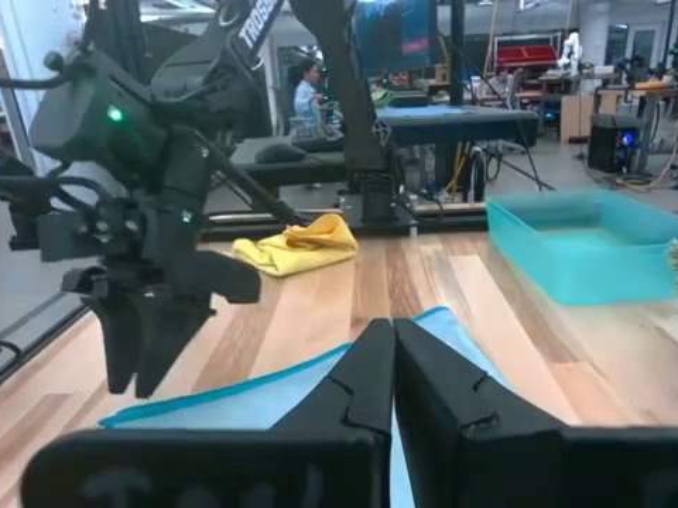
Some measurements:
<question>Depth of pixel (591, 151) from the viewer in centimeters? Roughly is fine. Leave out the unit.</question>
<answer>465</answer>
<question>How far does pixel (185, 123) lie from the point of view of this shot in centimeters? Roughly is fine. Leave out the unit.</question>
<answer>35</answer>
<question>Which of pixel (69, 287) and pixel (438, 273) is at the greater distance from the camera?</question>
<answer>pixel (438, 273)</answer>
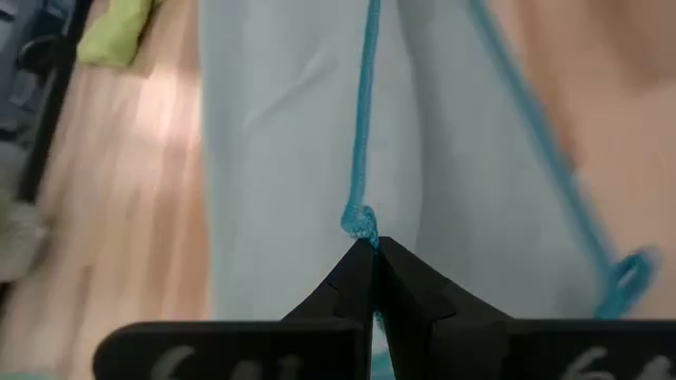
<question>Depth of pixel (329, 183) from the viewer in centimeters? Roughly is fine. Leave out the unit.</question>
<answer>20</answer>
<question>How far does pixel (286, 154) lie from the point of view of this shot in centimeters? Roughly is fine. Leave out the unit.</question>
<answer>23</answer>
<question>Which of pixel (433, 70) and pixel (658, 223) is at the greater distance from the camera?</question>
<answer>pixel (433, 70)</answer>
